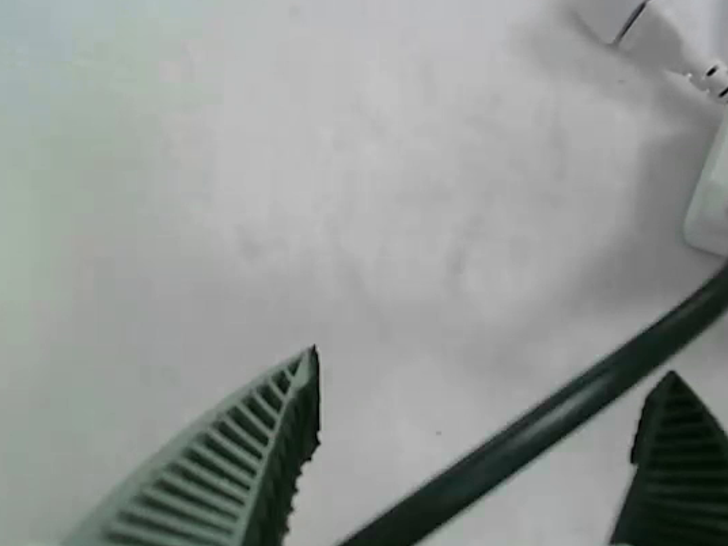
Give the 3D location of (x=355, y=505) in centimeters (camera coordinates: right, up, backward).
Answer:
(-0.3, -6.6, -17.6)

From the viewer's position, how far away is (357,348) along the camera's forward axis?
0.19m

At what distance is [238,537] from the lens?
7.9 cm

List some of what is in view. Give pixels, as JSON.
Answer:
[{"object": "dark cord", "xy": [558, 412]}]

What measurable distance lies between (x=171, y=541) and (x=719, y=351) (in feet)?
0.52

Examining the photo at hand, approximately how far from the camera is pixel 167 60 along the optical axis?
0.22m

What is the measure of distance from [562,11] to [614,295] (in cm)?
10.0

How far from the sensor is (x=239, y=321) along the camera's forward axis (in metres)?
0.19

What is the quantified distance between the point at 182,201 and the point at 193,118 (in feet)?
0.10

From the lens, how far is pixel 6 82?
0.23m

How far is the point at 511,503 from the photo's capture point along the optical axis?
6.75 inches

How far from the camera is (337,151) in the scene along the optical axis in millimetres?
205

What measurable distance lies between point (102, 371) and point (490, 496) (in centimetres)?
12.3

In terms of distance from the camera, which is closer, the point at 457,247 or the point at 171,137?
the point at 457,247

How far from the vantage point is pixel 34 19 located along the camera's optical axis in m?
0.23

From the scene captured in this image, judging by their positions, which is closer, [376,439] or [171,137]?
[376,439]

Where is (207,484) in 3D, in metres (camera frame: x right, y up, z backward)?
(-0.022, -0.030, -0.087)
